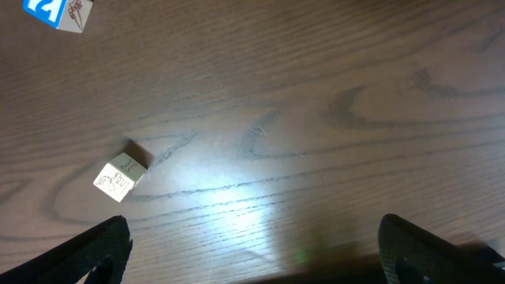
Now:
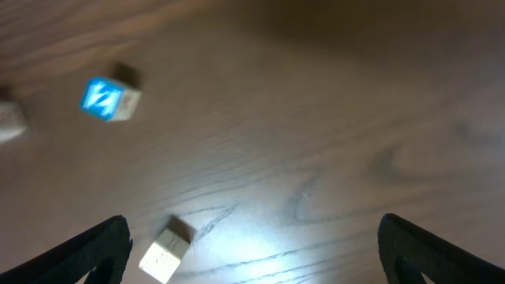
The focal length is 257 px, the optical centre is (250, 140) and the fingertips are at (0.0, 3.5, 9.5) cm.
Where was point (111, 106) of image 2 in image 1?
[57, 11]
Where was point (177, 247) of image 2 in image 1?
[132, 170]
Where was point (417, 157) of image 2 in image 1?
[376, 102]
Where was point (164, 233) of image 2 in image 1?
[120, 155]
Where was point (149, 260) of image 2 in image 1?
[103, 179]
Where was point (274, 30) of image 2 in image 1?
out of view
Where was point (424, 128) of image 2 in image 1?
[388, 74]
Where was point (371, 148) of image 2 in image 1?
[332, 89]
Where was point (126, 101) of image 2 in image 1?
[77, 8]
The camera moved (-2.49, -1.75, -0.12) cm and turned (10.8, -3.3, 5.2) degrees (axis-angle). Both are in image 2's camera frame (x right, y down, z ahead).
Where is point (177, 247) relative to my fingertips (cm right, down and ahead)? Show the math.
Match in image 1: (132, 170)
Lens distortion: small
Without the rotation = (132, 170) rotated by (-10.8, 3.3, -5.2) degrees = (150, 230)
Parallax in x = 150 − 177 = -27 px
Pixels from centre = 150 − 250 = -100 px
Depth = (focal length × move right − pixels from centre × move ahead) ÷ parallax = (257 × (-2.49) − (-100) × (-0.12)) ÷ (-27) = (-639.93 − 12) ÷ (-27) = -651.93 ÷ (-27) = 24.1 cm
Right of the camera = (x − centre x) × depth ÷ focal length = (177 − 250) × 24.1 ÷ 257 = -6.8 cm
Down from the camera = (y − centre y) × depth ÷ focal length = (247 − 140) × 24.1 ÷ 257 = 10.0 cm
Offset = (right, down, depth) − fingertips = (-6.8, 10.0, 24.1) − (0.0, 3.5, 9.5) = (-6.8, 6.5, 14.6) cm
Between the fingers? no
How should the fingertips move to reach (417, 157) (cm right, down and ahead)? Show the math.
Match in image 1: (376, 102)
Lens distortion: small
Without the rotation = (376, 102) rotated by (-10.8, 3.3, -5.2) degrees = (391, 138)
Parallax in x = 391 − 417 = -26 px
Pixels from centre = 391 − 250 = 141 px
Depth = (focal length × move right − pixels from centre × move ahead) ÷ parallax = (257 × (-2.49) − 141 × (-0.12)) ÷ (-26) = (-639.93 − (-16.92)) ÷ (-26) = -623.01 ÷ (-26) = 24.0 cm
Right of the camera ≈ 15.8 cm
Down from the camera ≈ 1.5 cm
Offset = (right, down, depth) − fingertips = (15.8, 1.5, 24.0) − (0.0, 3.5, 9.5) = (15.8, -2.0, 14.5) cm
Between the fingers? no
